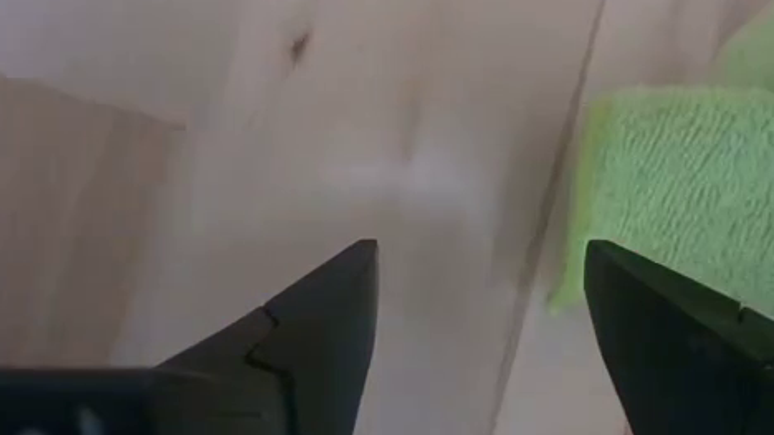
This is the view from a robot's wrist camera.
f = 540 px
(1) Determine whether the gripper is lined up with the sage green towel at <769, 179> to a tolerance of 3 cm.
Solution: No
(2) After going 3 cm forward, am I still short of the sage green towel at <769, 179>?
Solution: No
